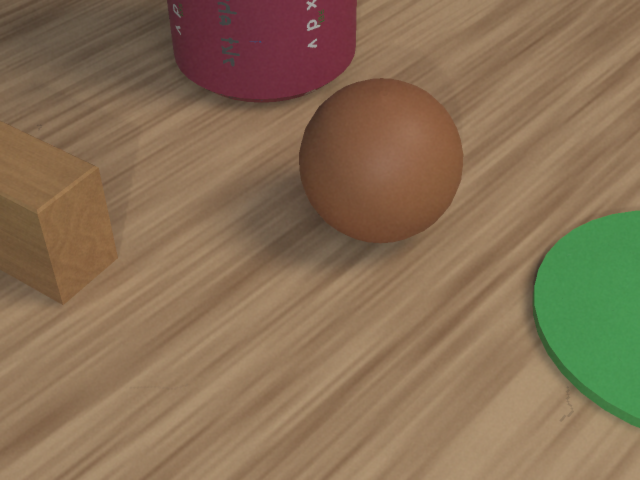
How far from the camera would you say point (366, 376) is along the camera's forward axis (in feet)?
0.959

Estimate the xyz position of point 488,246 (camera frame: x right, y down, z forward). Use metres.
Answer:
(0.058, 0.002, 0.333)

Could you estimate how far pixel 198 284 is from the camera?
0.321 m

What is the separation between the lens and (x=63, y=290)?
31.0 centimetres

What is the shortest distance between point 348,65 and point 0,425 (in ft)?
0.668

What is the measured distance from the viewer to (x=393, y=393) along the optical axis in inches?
11.32

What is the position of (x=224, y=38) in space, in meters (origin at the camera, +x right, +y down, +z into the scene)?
(-0.036, -0.077, 0.369)

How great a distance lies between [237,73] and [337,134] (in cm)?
9.2

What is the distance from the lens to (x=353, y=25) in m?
0.395

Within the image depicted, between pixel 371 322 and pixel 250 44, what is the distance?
12.5 centimetres

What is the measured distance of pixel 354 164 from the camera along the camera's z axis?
298 millimetres

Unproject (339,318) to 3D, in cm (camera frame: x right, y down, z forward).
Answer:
(0.6, 2.5, 30.9)

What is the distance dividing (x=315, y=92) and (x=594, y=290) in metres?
0.147

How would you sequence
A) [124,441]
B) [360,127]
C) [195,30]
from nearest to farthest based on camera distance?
[124,441] < [360,127] < [195,30]

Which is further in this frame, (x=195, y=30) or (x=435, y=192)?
(x=195, y=30)

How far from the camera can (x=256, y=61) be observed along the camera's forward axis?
37.3 cm

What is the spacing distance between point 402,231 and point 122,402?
10.2 centimetres

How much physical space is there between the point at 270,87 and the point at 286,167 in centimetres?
3.8

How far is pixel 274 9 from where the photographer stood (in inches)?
14.12

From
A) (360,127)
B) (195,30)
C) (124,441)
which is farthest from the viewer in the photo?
(195,30)

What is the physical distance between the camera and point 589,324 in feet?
0.988
